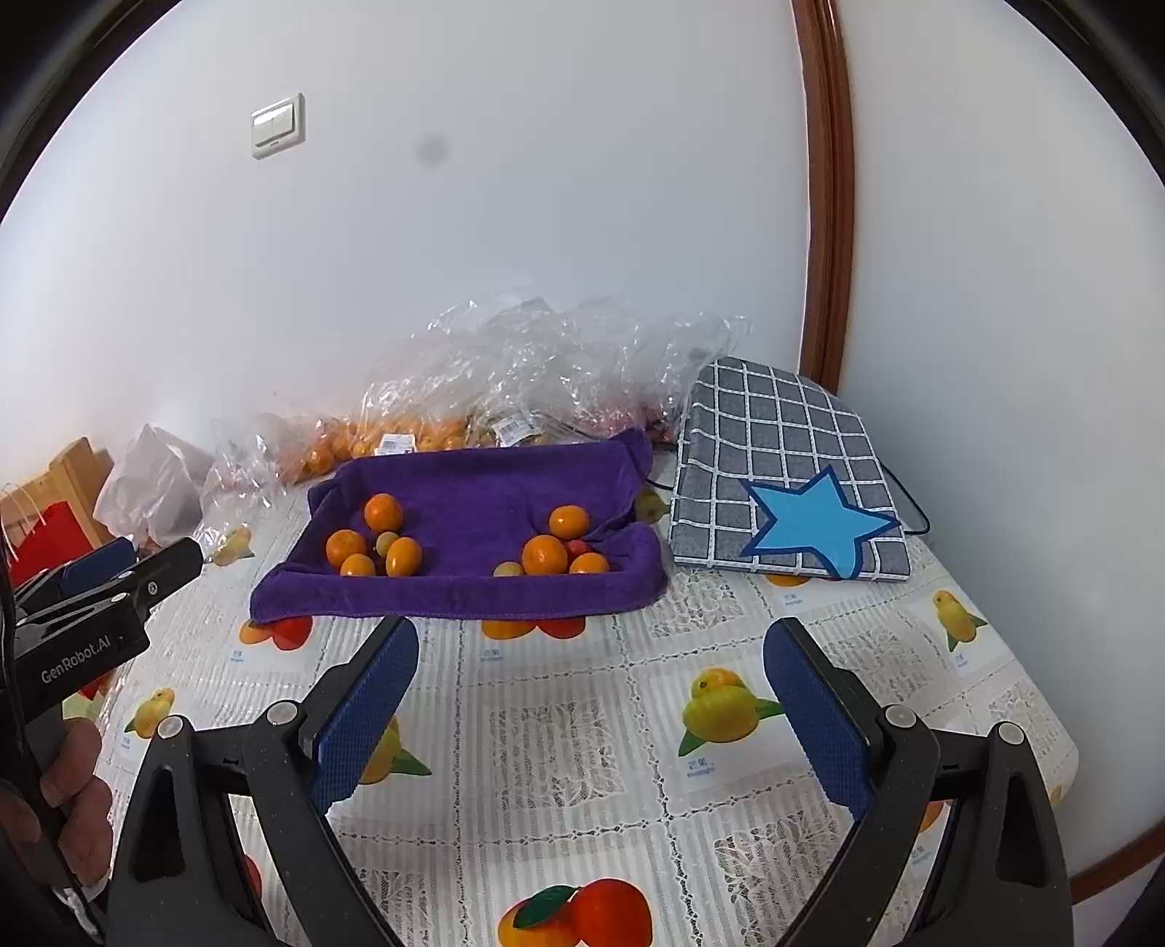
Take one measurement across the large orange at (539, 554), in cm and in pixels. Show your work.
True span ≈ 3.7 cm
Opposite edges: (522, 555), (566, 553)
Apparent span = √((566 - 522)² + (555 - 553)²) = 44 px
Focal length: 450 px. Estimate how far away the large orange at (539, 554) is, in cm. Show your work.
Distance = focal length · true span / apparent span = 450 · 3.7 / 44 = 37.8 cm
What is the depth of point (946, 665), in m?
0.259
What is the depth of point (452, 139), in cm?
43.8
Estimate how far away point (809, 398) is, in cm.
51.9
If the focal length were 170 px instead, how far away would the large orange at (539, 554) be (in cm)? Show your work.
Distance = focal length · true span / apparent span = 170 · 3.7 / 44 = 14.3 cm
